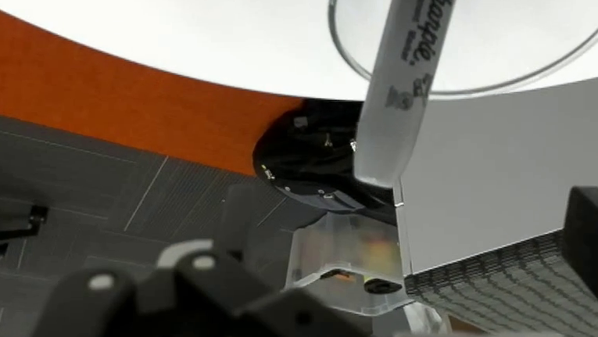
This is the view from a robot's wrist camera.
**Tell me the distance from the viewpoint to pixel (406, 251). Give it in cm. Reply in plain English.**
Pixel (406, 251) has a depth from the camera of 114.6 cm.

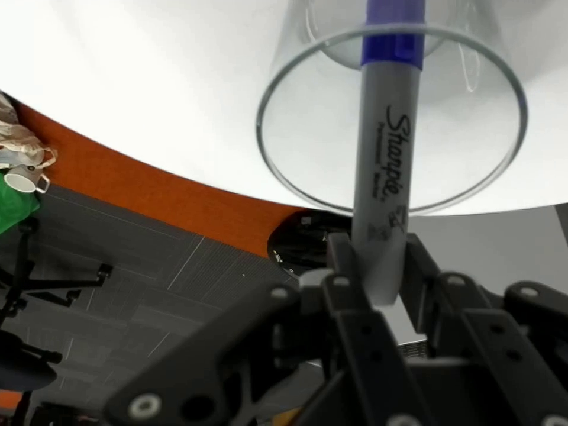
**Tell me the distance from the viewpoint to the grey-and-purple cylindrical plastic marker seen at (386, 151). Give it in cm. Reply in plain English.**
The grey-and-purple cylindrical plastic marker seen at (386, 151) has a depth from the camera of 14.7 cm.

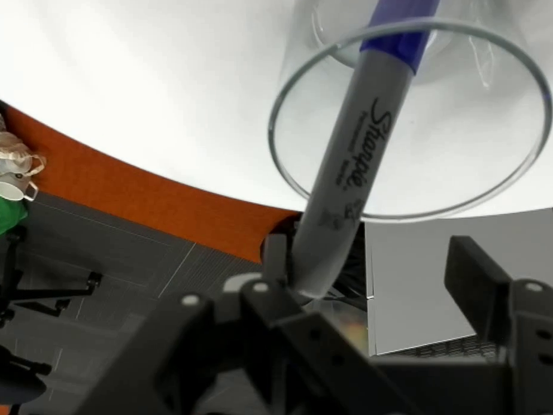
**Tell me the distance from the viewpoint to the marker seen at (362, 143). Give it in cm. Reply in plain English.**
The marker seen at (362, 143) has a depth from the camera of 13.6 cm.

